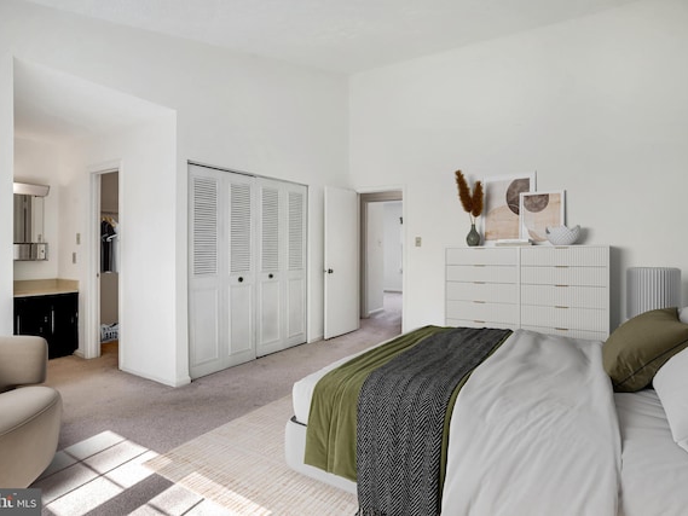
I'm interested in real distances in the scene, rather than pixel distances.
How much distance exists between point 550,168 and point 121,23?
13.3 feet

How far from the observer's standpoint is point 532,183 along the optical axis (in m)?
4.25

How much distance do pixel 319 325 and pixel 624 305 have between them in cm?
320

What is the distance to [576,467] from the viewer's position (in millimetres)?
1213

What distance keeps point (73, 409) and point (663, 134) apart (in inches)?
211

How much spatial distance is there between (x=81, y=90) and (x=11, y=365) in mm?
1982

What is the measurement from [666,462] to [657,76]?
3.91 m

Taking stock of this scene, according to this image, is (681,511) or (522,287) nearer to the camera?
(681,511)

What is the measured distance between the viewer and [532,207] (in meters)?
4.24

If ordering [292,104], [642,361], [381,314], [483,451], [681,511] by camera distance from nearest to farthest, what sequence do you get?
[681,511] < [483,451] < [642,361] < [292,104] < [381,314]

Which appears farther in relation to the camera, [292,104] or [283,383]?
[292,104]

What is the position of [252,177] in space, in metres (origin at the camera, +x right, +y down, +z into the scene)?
(-0.93, -0.82, 4.07)

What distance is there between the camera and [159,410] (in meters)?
2.84

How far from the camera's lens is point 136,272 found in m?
3.64

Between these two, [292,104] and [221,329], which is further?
[292,104]

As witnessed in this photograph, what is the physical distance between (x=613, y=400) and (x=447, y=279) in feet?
9.02

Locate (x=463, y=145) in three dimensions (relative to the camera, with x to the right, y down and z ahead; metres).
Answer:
(1.37, -1.29, 4.63)

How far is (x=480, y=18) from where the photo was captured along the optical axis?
3809mm

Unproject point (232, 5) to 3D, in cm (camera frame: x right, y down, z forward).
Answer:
(-84, -192, 306)

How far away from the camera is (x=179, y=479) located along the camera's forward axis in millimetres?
1977

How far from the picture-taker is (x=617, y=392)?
1731mm

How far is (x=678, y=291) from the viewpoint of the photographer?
11.0 feet

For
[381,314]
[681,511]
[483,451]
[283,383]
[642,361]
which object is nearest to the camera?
[681,511]
